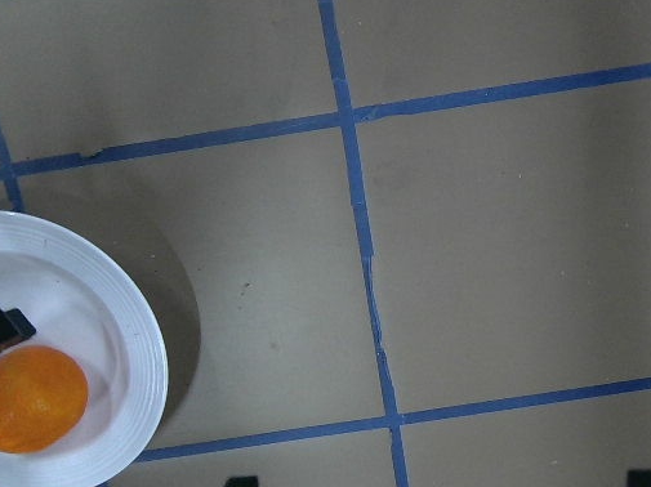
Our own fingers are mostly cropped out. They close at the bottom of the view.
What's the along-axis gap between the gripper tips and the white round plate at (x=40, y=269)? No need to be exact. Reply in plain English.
271 mm from the fingertips.

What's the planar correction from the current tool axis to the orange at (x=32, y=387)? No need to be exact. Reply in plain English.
Move 257 mm to the left and 48 mm down.

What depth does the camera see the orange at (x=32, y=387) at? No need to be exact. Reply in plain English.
Around 404 mm.

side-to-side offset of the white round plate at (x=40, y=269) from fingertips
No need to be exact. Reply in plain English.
From here, 265 mm to the left.

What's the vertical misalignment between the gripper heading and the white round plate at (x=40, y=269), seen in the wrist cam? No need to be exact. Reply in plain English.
Go 28 mm up.

